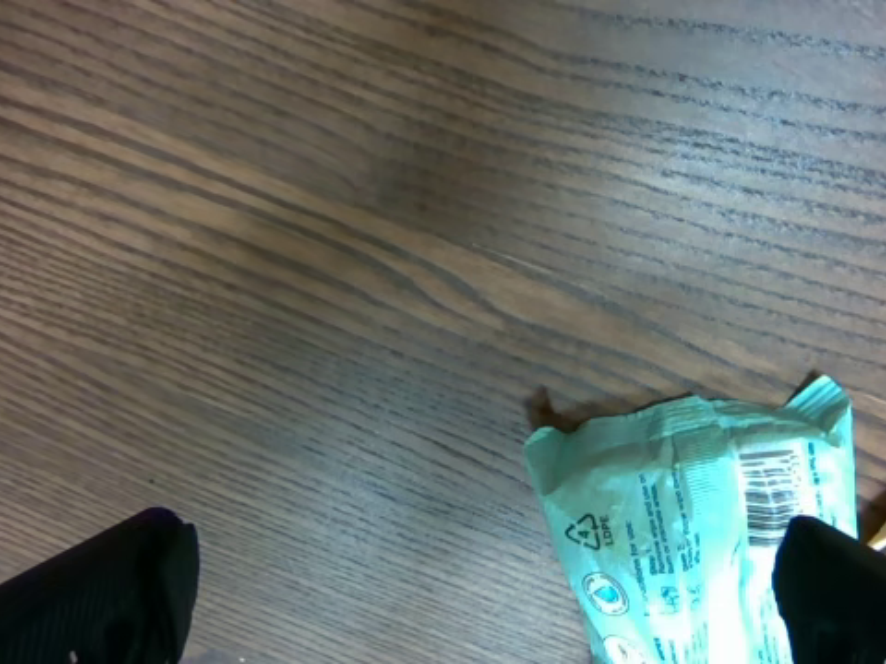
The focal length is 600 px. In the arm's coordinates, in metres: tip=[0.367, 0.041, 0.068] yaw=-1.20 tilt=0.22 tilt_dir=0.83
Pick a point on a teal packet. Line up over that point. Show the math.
Teal packet: at (676, 486)
Going straight down, the gripper lands at: (496, 386)
Offset right in the picture ≈ 0.046 m
Offset up in the picture ≈ -0.017 m
Picture right, in the arm's axes = (cos(yaw), sin(yaw)) = (cos(-1.20), sin(-1.20)) = (0.362, -0.932)
Picture up, in the arm's axes = (-sin(yaw), cos(yaw)) = (0.932, 0.362)
Move = offset right × picture right + offset up × picture up = 0.046 × (0.362, -0.932) + (-0.017) × (0.932, 0.362) = (0.001, -0.049) m
New position = tip + move = (0.367, 0.041) + (0.001, -0.049) = (0.368, -0.008) m
Distance to move = √(0.001² + (-0.049)²) = 0.049 m
Lined up before the move (within 0.02 m)? 0.049 ≥ 0.02, so no
